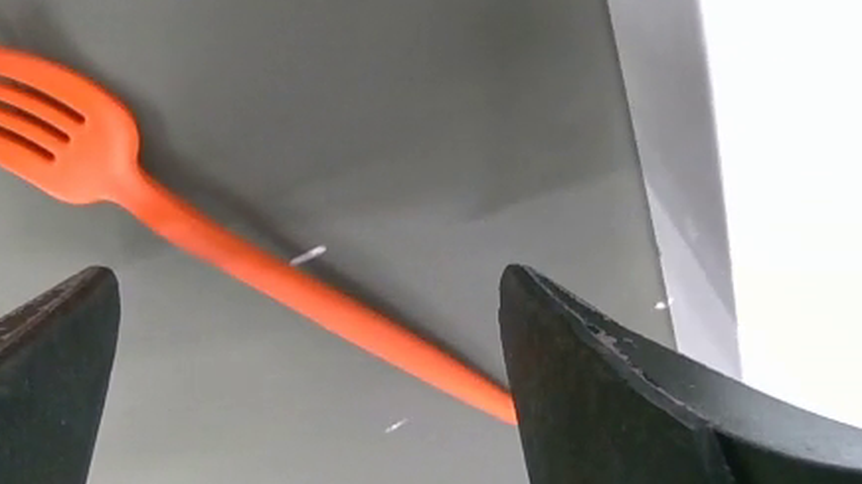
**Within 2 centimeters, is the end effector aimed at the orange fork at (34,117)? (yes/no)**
No.

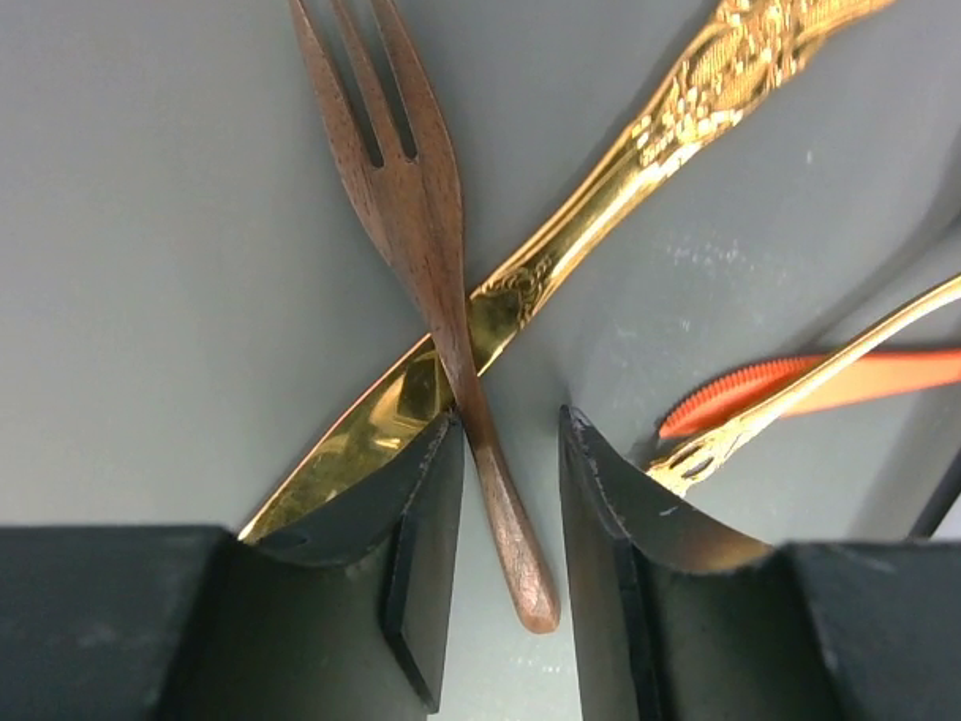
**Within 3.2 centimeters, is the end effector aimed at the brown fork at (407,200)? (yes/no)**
No.

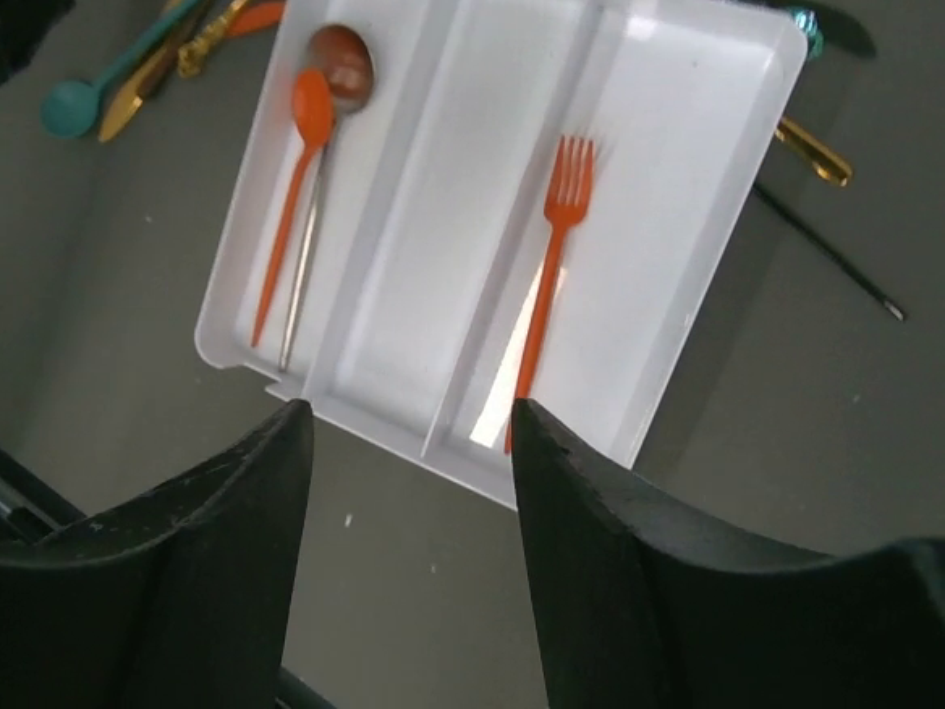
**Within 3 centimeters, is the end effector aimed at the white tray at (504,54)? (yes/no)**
No.

